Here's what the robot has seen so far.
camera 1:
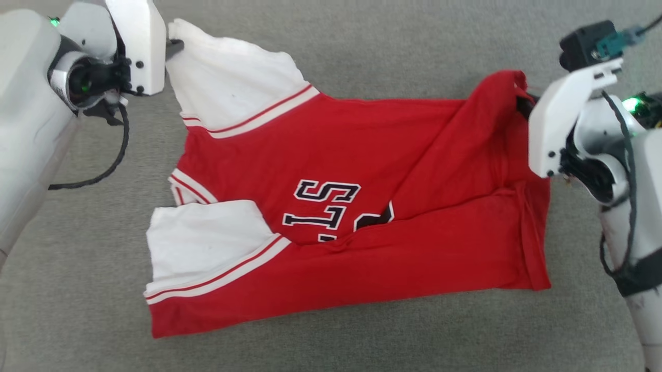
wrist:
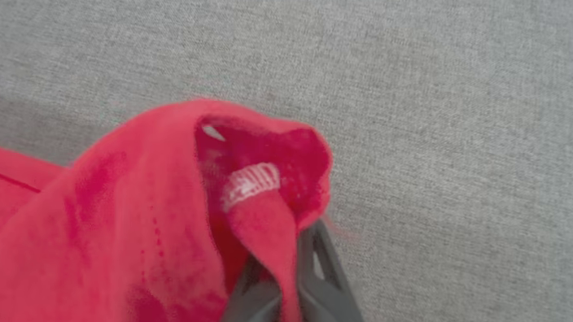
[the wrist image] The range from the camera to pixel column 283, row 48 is 190 mm.
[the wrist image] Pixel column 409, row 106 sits 182 mm from the camera.
